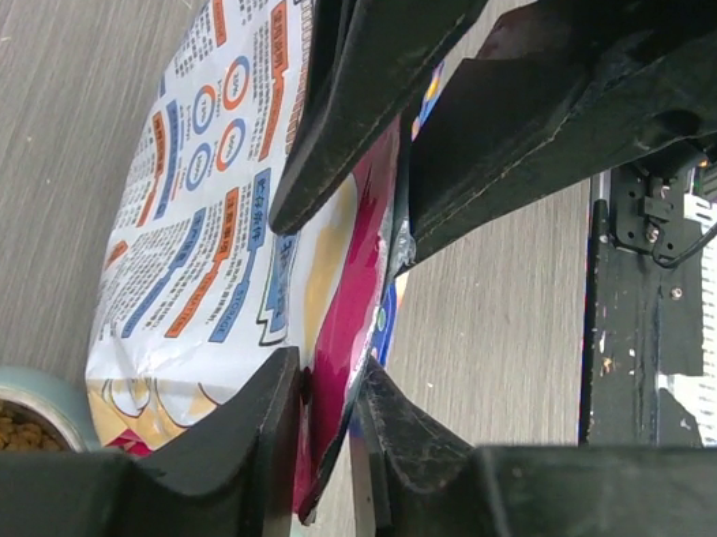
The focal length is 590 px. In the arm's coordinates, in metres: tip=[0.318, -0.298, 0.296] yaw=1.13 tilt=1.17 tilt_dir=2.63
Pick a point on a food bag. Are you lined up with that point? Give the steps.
Food bag: pixel (221, 290)
Where the gripper would land if it went straight down: (318, 358)
Offset right in the image ≈ -0.025 m
Offset up in the image ≈ 0.035 m
Image right, in the arm's axes = (cos(yaw), sin(yaw)) = (cos(1.13), sin(1.13)) = (0.427, 0.904)
Image up, in the arm's axes = (-sin(yaw), cos(yaw)) = (-0.904, 0.427)
Move = offset right * image right + offset up * image up = -0.025 * (0.427, 0.904) + 0.035 * (-0.904, 0.427) = (-0.042, -0.008) m
Goal = tip + move = (0.318, -0.298) + (-0.042, -0.008) = (0.276, -0.306) m
Distance to move = sqrt((-0.042)^2 + (-0.008)^2) = 0.043 m
Lined up (within 0.02 m)? 0.043 >= 0.02, so no
